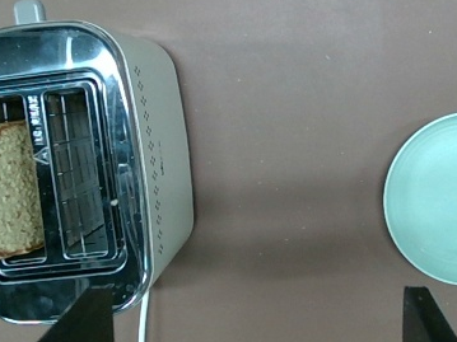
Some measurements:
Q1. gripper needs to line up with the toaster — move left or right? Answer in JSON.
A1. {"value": "left"}

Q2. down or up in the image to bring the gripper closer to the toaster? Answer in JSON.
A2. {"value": "up"}

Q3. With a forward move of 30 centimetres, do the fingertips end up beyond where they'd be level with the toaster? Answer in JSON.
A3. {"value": true}

